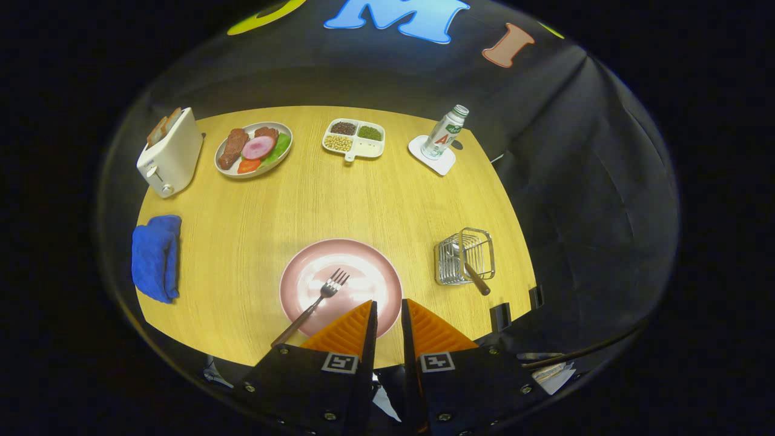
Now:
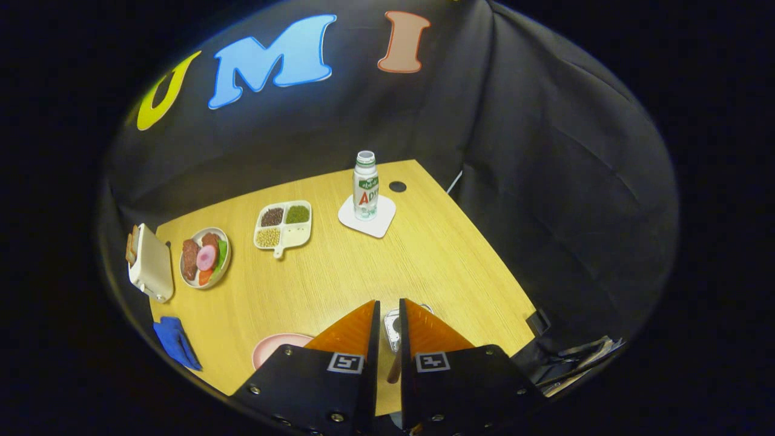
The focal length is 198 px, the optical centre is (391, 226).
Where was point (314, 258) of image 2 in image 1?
[382, 173]
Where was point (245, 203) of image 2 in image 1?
[312, 111]
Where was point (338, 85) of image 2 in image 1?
[447, 52]
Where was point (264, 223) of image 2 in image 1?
[334, 130]
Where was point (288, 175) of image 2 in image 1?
[362, 100]
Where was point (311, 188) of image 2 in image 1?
[382, 118]
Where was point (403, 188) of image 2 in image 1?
[460, 147]
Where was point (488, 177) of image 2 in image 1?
[523, 167]
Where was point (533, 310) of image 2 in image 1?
[534, 284]
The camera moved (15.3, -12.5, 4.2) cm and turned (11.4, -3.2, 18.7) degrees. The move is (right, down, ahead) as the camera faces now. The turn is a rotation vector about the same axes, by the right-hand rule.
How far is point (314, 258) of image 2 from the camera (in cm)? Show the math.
Match in image 1: (382, 173)
Lens distortion: too large to triangulate
Estimated depth ≈ 43.1 cm
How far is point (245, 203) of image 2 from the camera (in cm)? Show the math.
Match in image 1: (312, 111)
Lens distortion: too large to triangulate
Estimated depth ≈ 51.8 cm
